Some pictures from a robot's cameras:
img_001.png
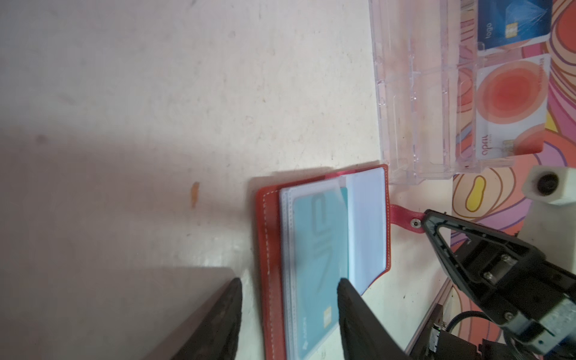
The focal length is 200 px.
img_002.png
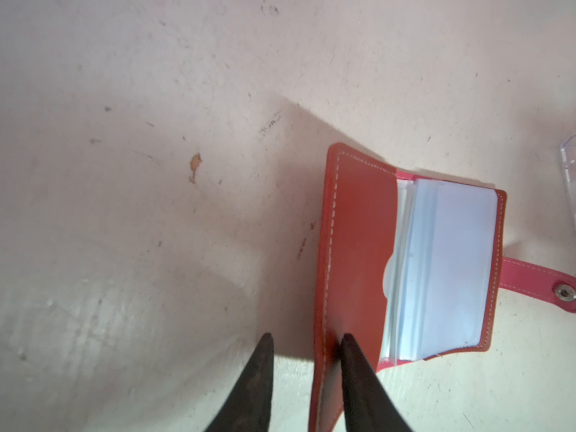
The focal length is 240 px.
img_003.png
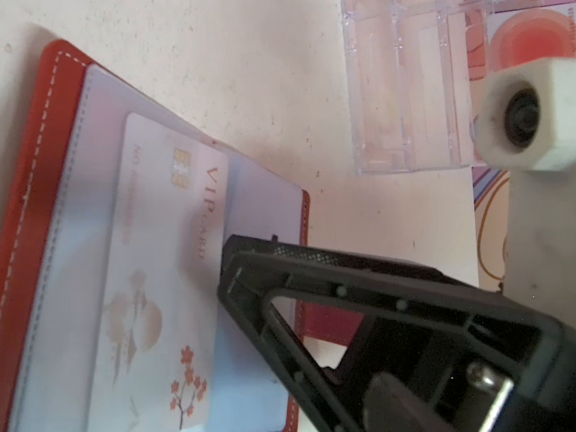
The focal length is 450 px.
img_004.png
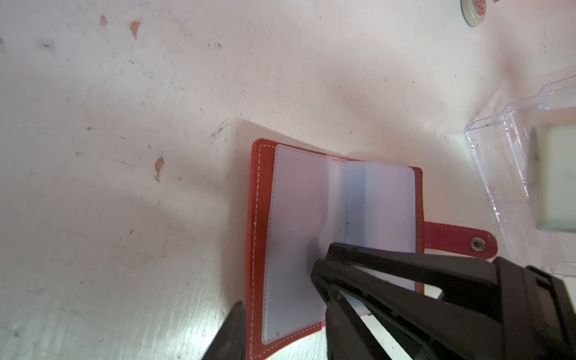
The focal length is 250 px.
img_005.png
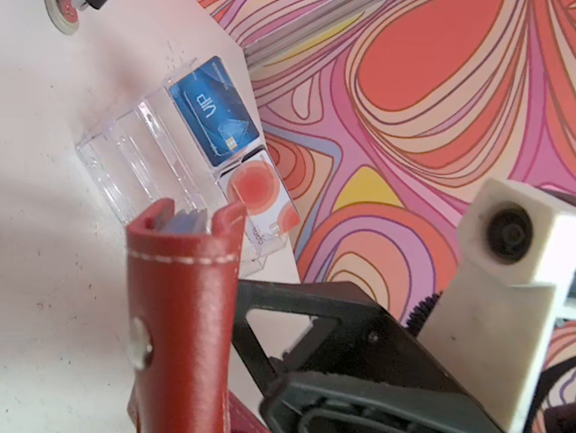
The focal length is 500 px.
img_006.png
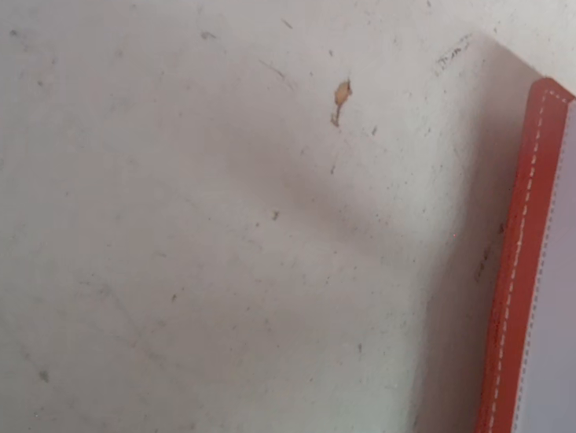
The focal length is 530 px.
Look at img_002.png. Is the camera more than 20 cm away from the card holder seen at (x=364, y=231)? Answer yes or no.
No

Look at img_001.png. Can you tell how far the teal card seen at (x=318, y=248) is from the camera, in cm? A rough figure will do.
12 cm

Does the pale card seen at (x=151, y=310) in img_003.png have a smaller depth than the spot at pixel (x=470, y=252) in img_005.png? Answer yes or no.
Yes

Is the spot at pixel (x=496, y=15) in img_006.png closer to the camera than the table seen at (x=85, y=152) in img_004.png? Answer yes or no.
No

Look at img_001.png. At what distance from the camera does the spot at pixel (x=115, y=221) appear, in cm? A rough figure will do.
7 cm

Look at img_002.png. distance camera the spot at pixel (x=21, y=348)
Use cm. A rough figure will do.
9 cm

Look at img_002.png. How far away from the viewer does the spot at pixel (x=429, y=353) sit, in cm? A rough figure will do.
14 cm

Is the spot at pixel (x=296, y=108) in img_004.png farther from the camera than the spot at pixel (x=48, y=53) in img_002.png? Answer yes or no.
Yes

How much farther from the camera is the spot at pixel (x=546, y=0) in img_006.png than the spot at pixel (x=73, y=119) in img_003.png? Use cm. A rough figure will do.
4 cm

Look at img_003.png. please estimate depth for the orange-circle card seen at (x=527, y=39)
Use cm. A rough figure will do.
33 cm

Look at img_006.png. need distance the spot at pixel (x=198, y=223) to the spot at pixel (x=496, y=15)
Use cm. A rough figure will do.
10 cm

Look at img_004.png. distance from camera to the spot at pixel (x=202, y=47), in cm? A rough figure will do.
13 cm

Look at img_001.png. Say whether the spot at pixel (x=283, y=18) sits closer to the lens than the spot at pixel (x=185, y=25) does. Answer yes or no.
No

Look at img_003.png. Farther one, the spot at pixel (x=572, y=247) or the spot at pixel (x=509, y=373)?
The spot at pixel (x=572, y=247)

